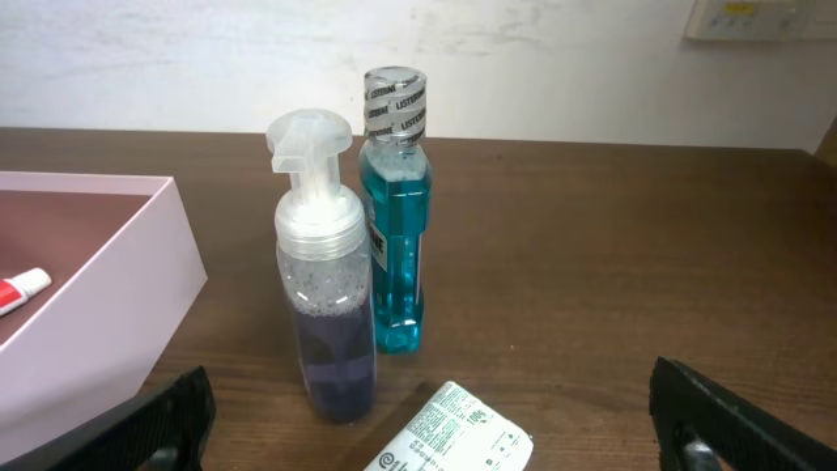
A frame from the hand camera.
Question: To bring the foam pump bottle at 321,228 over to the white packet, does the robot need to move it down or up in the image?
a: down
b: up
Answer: a: down

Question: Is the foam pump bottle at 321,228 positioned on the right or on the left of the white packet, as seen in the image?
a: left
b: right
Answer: a: left

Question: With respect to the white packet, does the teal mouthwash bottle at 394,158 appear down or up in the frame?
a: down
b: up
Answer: b: up

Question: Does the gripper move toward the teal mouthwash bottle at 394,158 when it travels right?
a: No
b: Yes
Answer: a: No

